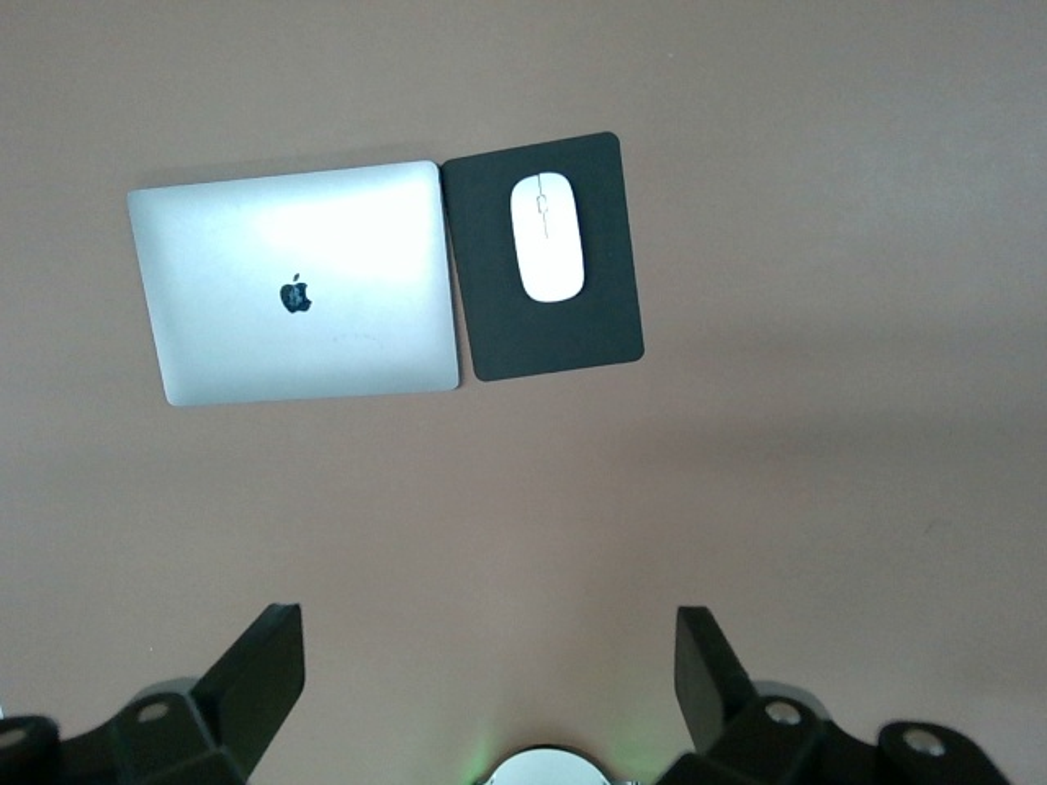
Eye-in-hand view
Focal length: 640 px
### Which way would a fan aimed from the mouse @ (547, 236) at the silver laptop @ (296, 285) push the air, left or right as seen by the camera? Format: JSON
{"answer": "left"}

### Name the side of the silver laptop @ (296, 285) where the mouse @ (547, 236) isn't, right or left. Format: JSON
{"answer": "left"}

### Which of the silver laptop @ (296, 285) or the mouse @ (547, 236) would leave more free room in a box after being packed? Format: JSON
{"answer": "the mouse"}

